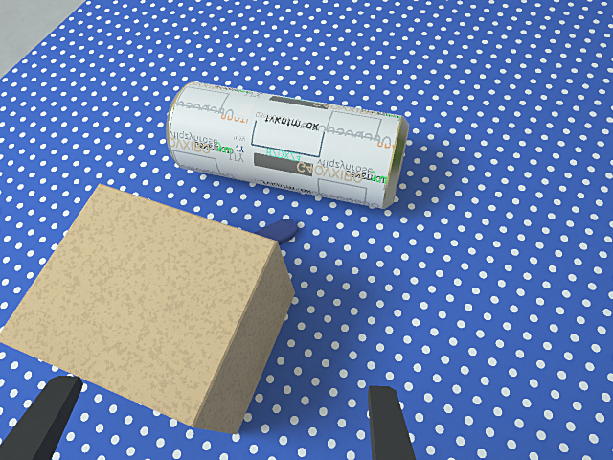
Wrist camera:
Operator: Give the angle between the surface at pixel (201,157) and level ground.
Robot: 73°
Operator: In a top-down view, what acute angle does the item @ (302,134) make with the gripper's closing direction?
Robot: 14°
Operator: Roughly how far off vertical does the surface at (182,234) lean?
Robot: 90°
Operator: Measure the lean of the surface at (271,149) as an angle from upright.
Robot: 46°
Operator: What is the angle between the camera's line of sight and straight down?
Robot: 27°
